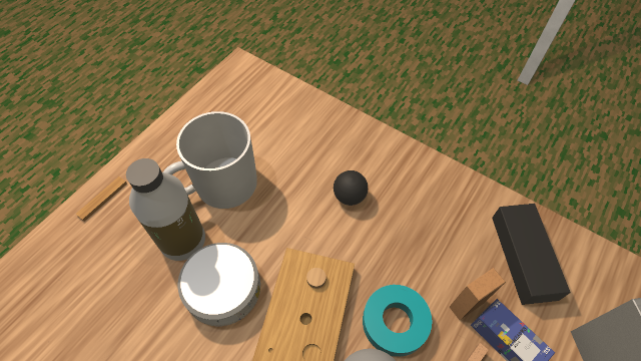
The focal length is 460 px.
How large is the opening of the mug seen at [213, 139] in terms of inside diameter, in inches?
3 inches
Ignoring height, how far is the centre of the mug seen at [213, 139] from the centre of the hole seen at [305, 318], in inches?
8 inches
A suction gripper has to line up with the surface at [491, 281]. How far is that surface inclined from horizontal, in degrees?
0 deg
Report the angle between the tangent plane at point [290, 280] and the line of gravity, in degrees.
90 deg
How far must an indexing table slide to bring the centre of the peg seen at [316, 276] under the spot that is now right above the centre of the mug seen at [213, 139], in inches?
7 inches
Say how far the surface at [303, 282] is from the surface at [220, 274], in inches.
4 inches
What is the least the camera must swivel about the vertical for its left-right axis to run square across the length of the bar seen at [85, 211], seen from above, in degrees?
36 deg
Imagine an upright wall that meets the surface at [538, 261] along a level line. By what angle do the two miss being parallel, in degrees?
90 deg
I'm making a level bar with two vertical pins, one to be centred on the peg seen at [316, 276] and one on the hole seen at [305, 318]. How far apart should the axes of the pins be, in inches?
2 inches
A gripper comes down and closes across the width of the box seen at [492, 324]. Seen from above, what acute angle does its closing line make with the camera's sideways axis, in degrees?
42 deg
